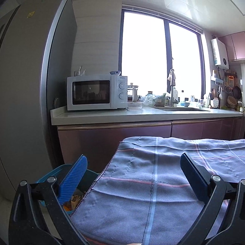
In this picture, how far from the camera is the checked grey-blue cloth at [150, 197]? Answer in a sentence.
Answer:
As far as I can tell, the checked grey-blue cloth at [150, 197] is 186 mm from the camera.
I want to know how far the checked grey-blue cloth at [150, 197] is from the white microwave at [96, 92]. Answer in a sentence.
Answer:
A straight line from the checked grey-blue cloth at [150, 197] to the white microwave at [96, 92] would be 731 mm long.
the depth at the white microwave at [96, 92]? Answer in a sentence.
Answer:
Relative to the camera, the white microwave at [96, 92] sits at a depth of 780 mm.
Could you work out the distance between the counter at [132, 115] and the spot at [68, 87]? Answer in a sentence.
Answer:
The counter at [132, 115] and the spot at [68, 87] are 491 mm apart.
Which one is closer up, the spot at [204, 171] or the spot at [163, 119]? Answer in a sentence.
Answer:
Weighing the spot at [204, 171] against the spot at [163, 119] for camera distance, the nearer is the spot at [204, 171].
